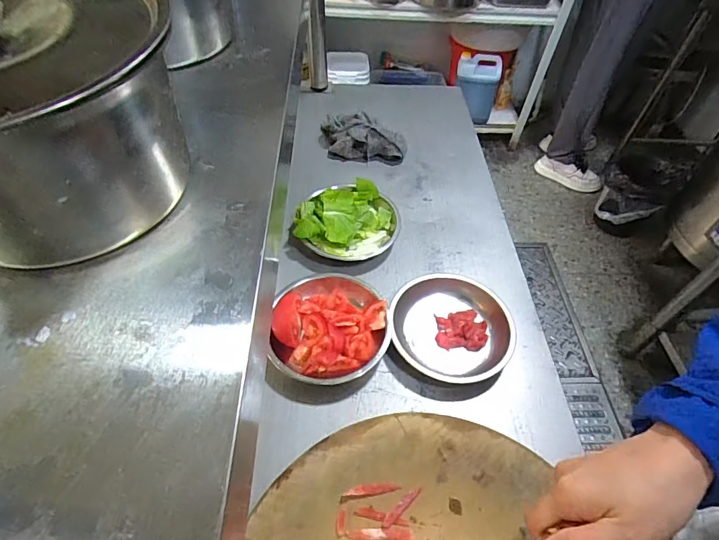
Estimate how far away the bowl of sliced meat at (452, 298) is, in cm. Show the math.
Edges: (392, 328), (515, 328)
Real size ≈ 15.3 cm
Apparent size = 515 - 392 = 123 px
Focal length ≈ 430 px
Depth = focal length × real size / apparent size = 430 × 15.3 / 123 = 53.5 cm
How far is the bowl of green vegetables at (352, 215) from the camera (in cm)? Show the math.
Edges: (292, 224), (400, 223)
Real size ≈ 15.8 cm
Apparent size = √((400 - 292)² + (224 - 223)²) = 108 px
Depth = focal length × real size / apparent size = 430 × 15.8 / 108 = 62.9 cm
